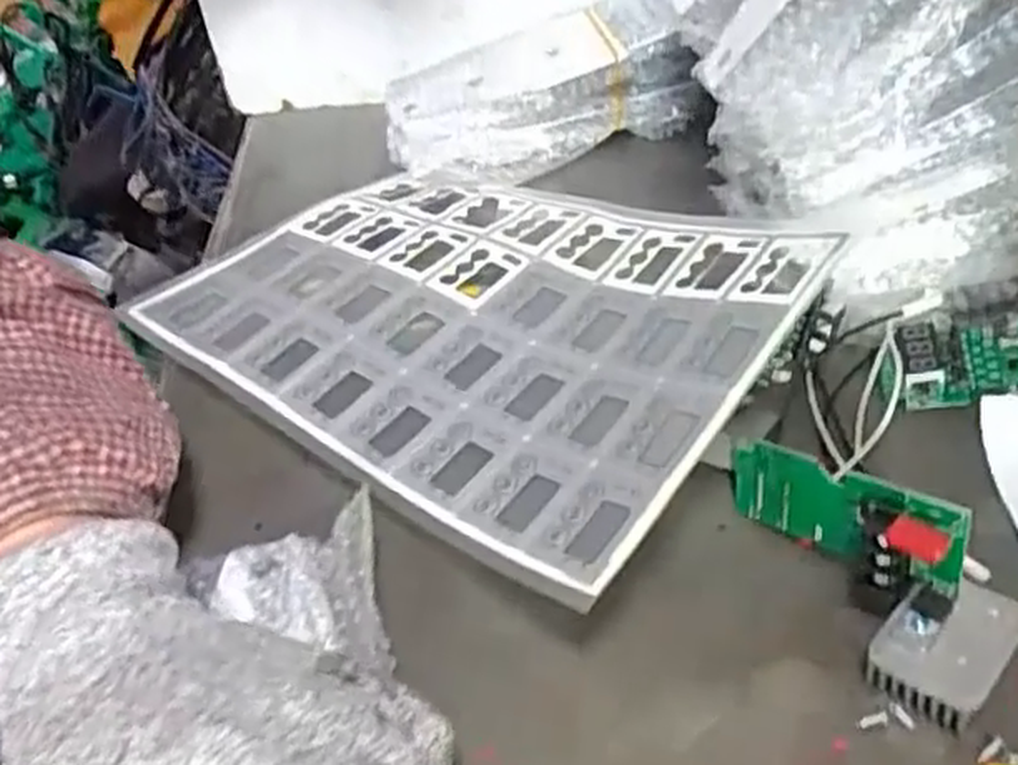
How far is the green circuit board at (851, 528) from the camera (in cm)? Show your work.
Opposite edges: (731, 479), (963, 558)
Actual size: about 8.0 cm
Size in the image = sqrt((963 - 731)^2 + (558 - 479)^2) = 245 px
Focal length: about 980 px
Distance from the camera = focal length * actual size / size in the image = 980 * 8.0 / 245 = 32.0 cm
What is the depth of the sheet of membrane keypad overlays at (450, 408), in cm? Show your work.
Opposite edges: (148, 293), (598, 600)
Actual size: about 22.8 cm
Size in the image = sqrt((598 - 148)^2 + (600 - 293)^2) = 545 px
Distance from the camera = focal length * actual size / size in the image = 980 * 22.8 / 545 = 41.0 cm
